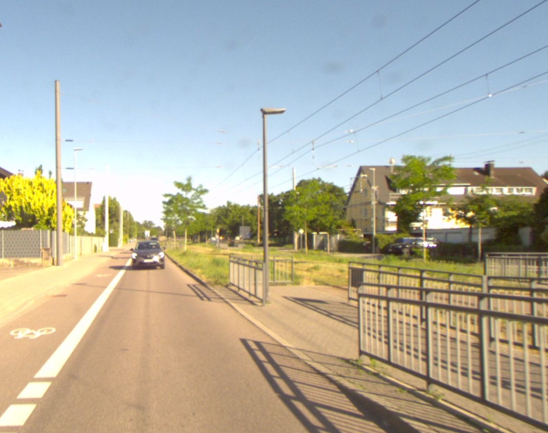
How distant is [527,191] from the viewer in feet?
201

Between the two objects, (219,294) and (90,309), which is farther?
(219,294)

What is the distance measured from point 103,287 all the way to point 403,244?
35296 mm

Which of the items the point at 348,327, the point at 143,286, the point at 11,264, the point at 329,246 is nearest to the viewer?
the point at 348,327

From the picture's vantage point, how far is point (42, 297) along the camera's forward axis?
12198mm

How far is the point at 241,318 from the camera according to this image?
390 inches

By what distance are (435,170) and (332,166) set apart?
5410mm

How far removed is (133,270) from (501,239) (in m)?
30.7

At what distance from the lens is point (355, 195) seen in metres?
74.7

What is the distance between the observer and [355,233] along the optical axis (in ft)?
196

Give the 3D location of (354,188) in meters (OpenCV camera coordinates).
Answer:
(10.31, -3.88, 74.80)

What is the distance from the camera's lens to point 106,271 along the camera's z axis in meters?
24.1

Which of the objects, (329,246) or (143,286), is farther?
(329,246)

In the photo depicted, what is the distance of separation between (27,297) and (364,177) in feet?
208

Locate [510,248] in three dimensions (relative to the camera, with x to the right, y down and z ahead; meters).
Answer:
(14.38, 2.24, 35.77)

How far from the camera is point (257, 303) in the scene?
1118 cm

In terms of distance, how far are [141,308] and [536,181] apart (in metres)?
74.7

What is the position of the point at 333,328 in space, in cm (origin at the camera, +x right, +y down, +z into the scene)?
(96, 208, 919)

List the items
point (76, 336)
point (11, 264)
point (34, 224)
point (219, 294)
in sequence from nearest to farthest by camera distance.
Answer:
point (76, 336) < point (219, 294) < point (11, 264) < point (34, 224)

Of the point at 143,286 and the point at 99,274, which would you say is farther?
the point at 99,274

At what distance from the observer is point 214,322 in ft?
30.9

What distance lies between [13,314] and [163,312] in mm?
3515

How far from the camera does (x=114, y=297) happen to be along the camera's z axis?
12991 mm
